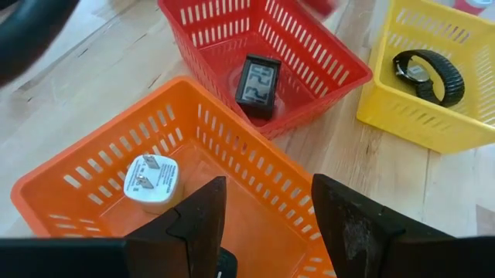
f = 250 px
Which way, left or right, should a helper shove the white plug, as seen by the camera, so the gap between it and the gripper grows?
left
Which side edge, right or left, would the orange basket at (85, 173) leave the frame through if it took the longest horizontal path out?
right
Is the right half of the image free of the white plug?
yes
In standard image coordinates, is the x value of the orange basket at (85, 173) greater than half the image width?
no
